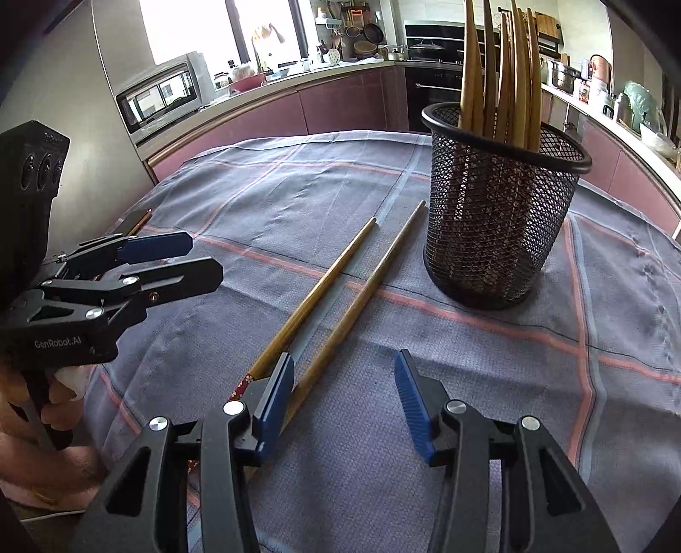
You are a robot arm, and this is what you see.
- So how far away from us is the point at (249, 160) in this picture?
- About 34.2 centimetres.
- Is the point at (261, 240) less than 46 centimetres out from the lens? (yes/no)
- Yes
- The point at (380, 122) — depth?
- About 170.2 centimetres from the camera.
- what depth is the point at (177, 235) at
- The point at (177, 235) sits about 16.3 centimetres away.
- how far away is the point at (558, 227) from the camera in this shot
- The point at (558, 227) sits about 9.3 centimetres away.
- Estimate how far from the lens the point at (337, 255) is.
- Its depth is about 18.3 centimetres.
- What's the depth of the point at (491, 168) in this frame?
- I'd say 8.1 centimetres.
